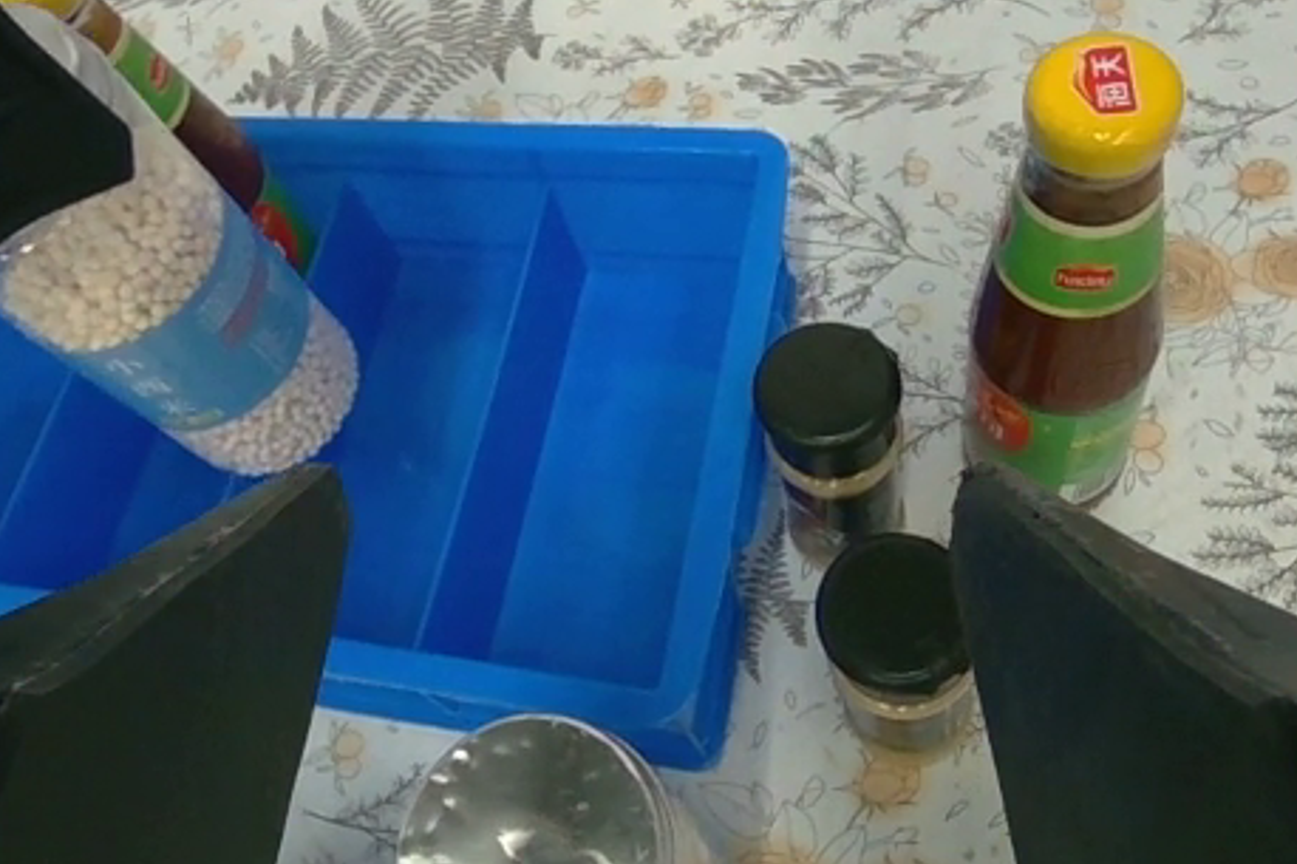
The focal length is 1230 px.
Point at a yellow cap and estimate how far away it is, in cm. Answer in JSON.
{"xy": [1108, 92], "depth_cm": 26.4}
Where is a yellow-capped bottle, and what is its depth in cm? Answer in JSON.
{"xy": [1066, 324], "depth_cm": 31.2}
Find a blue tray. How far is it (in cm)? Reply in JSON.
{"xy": [550, 270], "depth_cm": 45.8}
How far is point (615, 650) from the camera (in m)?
0.41
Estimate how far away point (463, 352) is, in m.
0.49
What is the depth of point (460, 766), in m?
0.26
